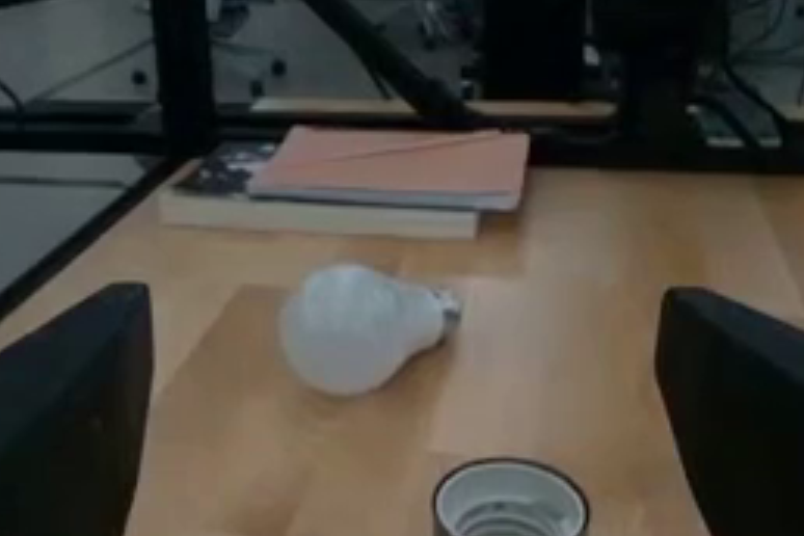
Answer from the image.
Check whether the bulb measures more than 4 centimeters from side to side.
Yes
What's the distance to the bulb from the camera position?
About 45.2 centimeters
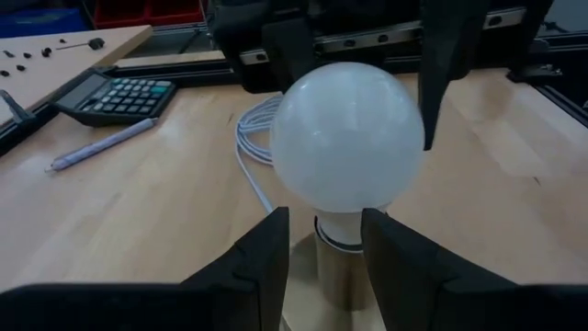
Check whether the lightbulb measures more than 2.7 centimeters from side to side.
Yes
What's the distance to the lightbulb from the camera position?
About 9.5 centimeters
